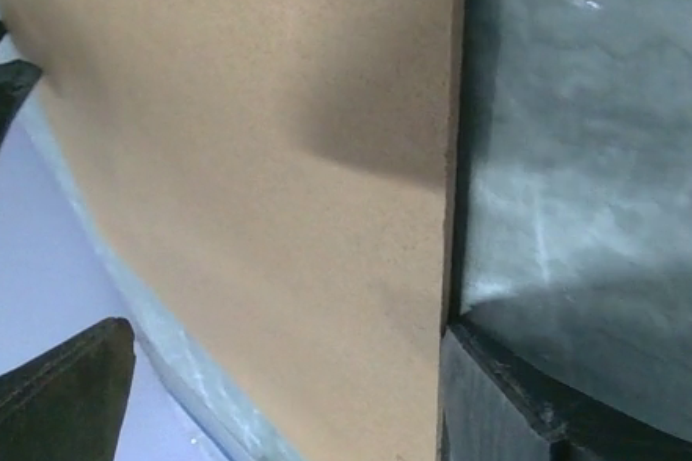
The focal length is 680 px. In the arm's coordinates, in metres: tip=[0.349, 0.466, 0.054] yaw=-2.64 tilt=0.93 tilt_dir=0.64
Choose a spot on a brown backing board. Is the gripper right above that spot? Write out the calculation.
Brown backing board: pixel (228, 5)
Going straight down, the gripper lands at: (384, 266)
Offset right in the image ≈ -0.056 m
Offset up in the image ≈ 0.039 m
Image right, in the arm's axes = (cos(yaw), sin(yaw)) = (cos(-2.64), sin(-2.64)) = (-0.877, -0.481)
Image up, in the arm's axes = (-sin(yaw), cos(yaw)) = (0.481, -0.877)
Move = offset right × image right + offset up × image up = -0.056 × (-0.877, -0.481) + 0.039 × (0.481, -0.877) = (0.068, -0.007) m
Target = tip + move = (0.349, 0.466) + (0.068, -0.007) = (0.417, 0.459) m
Distance to move = √(0.068² + (-0.007)²) = 0.068 m
Lined up (within 0.02 m)? 0.068 ≥ 0.02, so no
